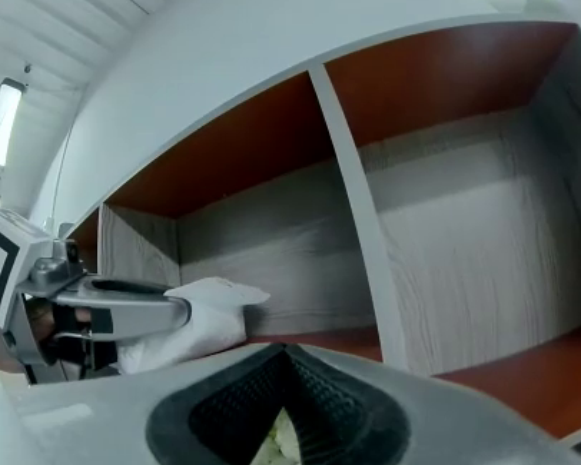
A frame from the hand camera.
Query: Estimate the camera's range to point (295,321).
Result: 9.6 inches.
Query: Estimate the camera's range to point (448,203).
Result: 7.7 inches.
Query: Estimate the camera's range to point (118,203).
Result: 9.9 inches.
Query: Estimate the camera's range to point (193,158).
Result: 8.2 inches.
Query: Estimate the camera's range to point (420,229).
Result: 8.0 inches.
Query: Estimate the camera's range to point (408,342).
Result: 7.5 inches.
